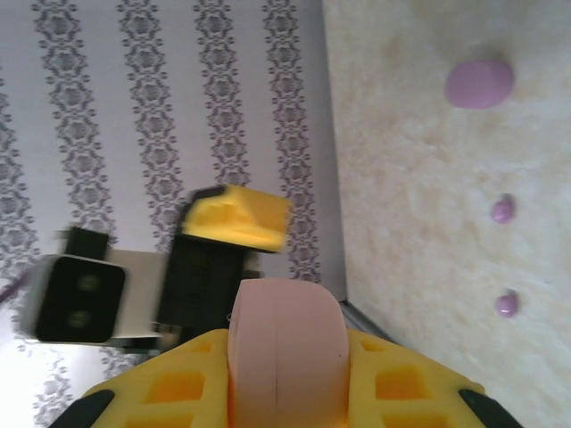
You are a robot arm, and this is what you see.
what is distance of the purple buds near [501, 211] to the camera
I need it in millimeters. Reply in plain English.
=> It's about 318 mm away.
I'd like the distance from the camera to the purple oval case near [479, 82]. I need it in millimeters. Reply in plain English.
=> About 302 mm.
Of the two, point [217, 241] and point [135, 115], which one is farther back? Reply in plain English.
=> I'd go with point [135, 115].
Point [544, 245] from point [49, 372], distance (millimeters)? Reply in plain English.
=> Roughly 830 mm.
